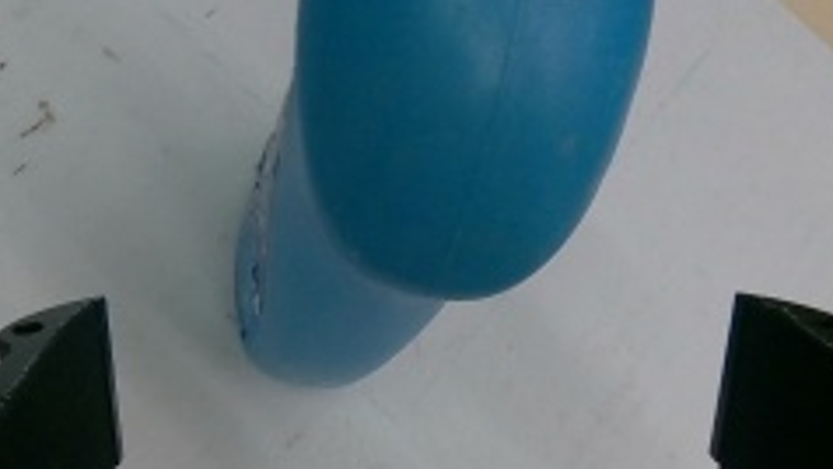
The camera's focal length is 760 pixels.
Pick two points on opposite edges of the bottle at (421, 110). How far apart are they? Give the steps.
Physical span ≈ 4.6 cm
Opposite edges: (293, 81), (610, 153)
Span in pixels = √((610 - 293)² + (153 - 81)²) = 325 px
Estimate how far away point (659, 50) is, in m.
0.310
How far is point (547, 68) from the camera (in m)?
0.097
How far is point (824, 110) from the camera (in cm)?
32.0
